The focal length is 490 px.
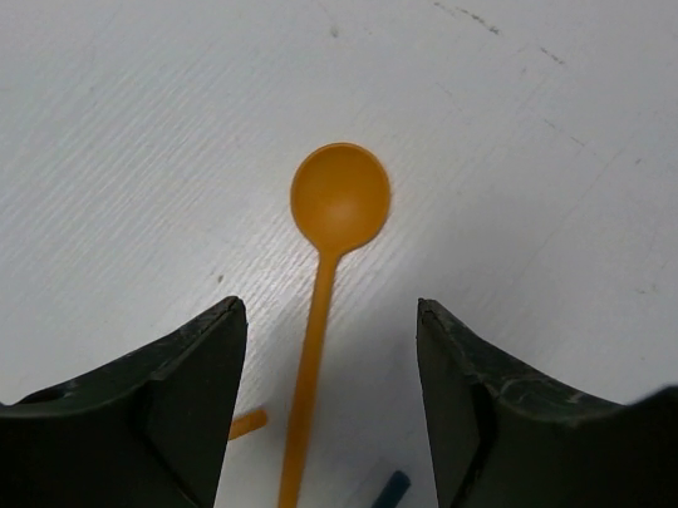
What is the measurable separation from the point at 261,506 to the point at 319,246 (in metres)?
0.11

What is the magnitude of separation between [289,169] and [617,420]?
0.615ft

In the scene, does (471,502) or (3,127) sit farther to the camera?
(3,127)

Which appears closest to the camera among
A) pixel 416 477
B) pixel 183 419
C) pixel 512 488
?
pixel 512 488

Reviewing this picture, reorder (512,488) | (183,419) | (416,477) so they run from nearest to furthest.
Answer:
(512,488) < (183,419) < (416,477)

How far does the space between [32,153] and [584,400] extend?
0.764ft

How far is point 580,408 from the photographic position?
0.07 meters

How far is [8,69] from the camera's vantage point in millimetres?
221

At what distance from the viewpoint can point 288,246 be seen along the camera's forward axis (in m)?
0.21

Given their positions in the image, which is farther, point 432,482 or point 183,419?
point 432,482

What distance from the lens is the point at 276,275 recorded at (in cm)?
21.0

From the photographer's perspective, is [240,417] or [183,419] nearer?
[183,419]

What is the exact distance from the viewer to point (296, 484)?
0.657 ft

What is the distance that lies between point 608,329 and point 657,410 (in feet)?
0.64

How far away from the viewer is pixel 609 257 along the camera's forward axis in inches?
8.31

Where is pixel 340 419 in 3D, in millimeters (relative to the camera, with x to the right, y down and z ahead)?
(1, 68, 203)

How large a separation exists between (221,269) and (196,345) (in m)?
0.11

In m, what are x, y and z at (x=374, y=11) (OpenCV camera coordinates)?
(0.016, -0.111, 0.224)

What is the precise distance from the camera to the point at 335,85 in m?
0.22

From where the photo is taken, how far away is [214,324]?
0.387 ft

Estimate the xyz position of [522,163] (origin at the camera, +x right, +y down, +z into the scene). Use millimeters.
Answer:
(81, -40, 216)

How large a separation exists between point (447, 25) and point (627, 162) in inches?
4.00

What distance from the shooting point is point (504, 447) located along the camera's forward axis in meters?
0.06
